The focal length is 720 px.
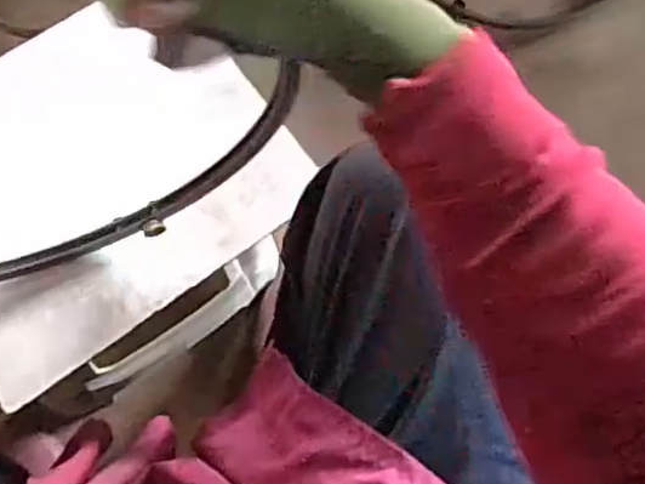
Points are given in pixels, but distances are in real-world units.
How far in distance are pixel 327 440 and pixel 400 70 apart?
0.935ft

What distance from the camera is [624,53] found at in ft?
4.30

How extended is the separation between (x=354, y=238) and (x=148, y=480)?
26.4 cm

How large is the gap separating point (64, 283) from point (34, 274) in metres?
0.03

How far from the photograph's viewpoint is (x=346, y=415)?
0.49 metres

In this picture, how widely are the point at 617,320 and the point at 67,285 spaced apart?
0.44 meters

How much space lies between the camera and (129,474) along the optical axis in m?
0.58

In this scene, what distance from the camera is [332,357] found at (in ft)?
1.66

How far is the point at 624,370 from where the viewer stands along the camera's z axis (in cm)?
28.1

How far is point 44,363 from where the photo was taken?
57.7 centimetres

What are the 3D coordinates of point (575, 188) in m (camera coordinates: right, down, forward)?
(0.093, -0.022, 0.280)

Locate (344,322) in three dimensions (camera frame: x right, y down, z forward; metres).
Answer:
(0.013, 0.050, 0.500)

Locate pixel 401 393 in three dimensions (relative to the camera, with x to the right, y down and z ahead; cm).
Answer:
(4.7, 9.2, 48.4)

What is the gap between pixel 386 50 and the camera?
279 mm

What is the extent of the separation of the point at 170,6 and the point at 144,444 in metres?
0.55

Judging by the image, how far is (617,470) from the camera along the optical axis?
0.957 feet

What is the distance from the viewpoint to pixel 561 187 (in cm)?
27.8
